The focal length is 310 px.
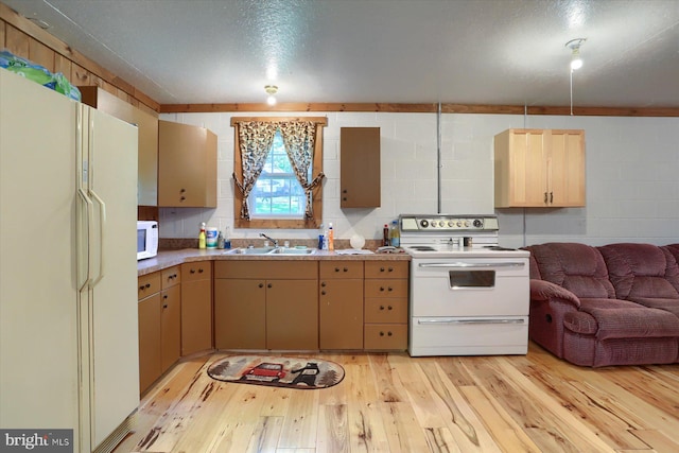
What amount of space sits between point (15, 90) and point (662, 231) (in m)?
5.22

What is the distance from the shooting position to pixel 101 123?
149 cm

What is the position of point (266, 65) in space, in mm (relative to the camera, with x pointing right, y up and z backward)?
(-569, 1262, -2459)

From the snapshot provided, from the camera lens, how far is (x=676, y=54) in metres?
2.32

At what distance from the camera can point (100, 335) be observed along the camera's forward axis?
1511mm

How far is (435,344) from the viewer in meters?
2.70

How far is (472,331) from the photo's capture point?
8.89ft

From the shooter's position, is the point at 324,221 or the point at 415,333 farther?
the point at 324,221

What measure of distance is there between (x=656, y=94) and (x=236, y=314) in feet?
14.7

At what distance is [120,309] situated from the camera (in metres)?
1.65

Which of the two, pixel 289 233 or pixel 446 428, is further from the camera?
pixel 289 233

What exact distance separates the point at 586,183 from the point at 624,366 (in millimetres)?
1877

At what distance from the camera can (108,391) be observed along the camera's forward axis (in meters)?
1.57

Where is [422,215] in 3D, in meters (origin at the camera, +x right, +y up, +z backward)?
(0.84, 0.11, -3.17)

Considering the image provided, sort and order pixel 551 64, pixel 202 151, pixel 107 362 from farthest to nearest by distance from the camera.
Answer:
pixel 202 151
pixel 551 64
pixel 107 362

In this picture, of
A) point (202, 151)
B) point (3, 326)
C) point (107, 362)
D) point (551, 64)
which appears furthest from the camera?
point (202, 151)

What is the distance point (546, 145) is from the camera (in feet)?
10.2

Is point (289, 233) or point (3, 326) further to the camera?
point (289, 233)

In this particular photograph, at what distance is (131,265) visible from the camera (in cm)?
173

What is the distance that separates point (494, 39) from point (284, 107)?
6.59 feet

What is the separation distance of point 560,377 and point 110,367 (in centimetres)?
297

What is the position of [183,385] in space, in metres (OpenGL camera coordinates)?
(-1.12, -1.14, -2.24)

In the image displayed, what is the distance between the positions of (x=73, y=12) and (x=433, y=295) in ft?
10.3
